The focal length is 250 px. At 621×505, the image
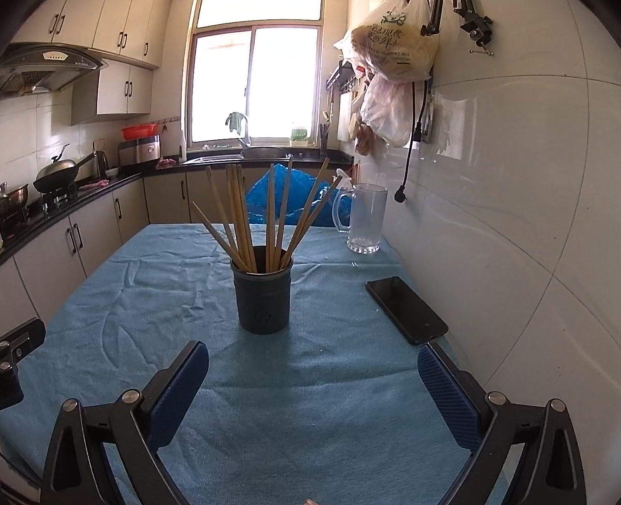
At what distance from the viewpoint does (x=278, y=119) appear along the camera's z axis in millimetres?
1929

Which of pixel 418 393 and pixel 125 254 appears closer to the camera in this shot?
pixel 418 393

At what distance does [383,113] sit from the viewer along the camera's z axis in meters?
0.69

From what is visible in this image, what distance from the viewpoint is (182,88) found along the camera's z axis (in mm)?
1623

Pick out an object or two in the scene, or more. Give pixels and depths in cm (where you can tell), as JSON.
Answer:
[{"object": "blue tablecloth", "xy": [317, 396], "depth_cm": 24.9}, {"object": "dark round utensil holder", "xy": [262, 295], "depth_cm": 30.4}, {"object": "black phone", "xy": [406, 309], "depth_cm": 38.5}, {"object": "clear glass mug", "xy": [365, 219]}]

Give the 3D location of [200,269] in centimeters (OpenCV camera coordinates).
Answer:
(-21.9, 3.2, 46.8)

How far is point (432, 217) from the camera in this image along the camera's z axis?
1.971 feet

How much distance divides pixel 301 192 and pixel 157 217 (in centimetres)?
124.7

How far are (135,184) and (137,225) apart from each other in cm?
28.0

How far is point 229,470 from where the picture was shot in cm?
16.0

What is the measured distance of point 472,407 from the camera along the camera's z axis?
57 mm

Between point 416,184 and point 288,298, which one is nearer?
point 288,298

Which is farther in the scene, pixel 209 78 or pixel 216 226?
pixel 209 78

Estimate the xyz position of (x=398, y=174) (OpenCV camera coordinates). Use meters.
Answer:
(0.307, -0.275, 0.823)

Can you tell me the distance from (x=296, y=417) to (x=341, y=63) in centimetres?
158.7

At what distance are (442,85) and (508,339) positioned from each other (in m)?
0.60

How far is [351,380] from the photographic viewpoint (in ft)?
0.89

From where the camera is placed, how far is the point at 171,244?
1.844ft
